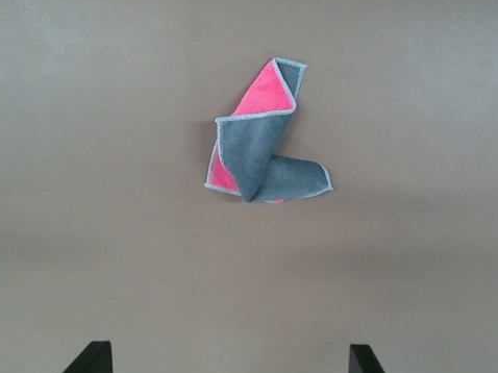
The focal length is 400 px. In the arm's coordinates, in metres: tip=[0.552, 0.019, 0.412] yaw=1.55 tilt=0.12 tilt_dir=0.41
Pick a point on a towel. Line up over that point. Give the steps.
Towel: pixel (245, 168)
Spot straight below the gripper: (234, 182)
Offset right in the picture ≈ 0.014 m
Offset up in the picture ≈ 0.027 m
Picture right, in the arm's axes = (cos(yaw), sin(yaw)) = (cos(1.55), sin(1.55)) = (0.021, 1.000)
Picture up, in the arm's axes = (-sin(yaw), cos(yaw)) = (-1.000, 0.021)
Move = offset right × picture right + offset up × picture up = 0.014 × (0.021, 1.000) + 0.027 × (-1.000, 0.021) = (-0.027, 0.015) m
Target = tip + move = (0.552, 0.019) + (-0.027, 0.015) = (0.525, 0.034) m
Length of the move = √((-0.027)² + 0.015²) = 0.031 m
Lined up to begin with (within 0.02 m)? 0.031 ≥ 0.02, so no
